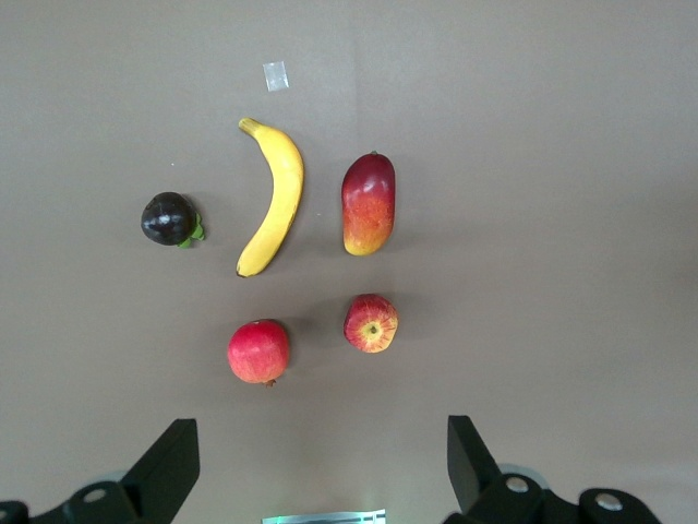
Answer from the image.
- Which way should a wrist camera swing, right or left, to re-center its view from the evenly red round fruit at x=257, y=348 to the apple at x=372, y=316?
- right
- After a left-right flip of the image, is the evenly red round fruit at x=257, y=348 to the left or right of the apple?
- right
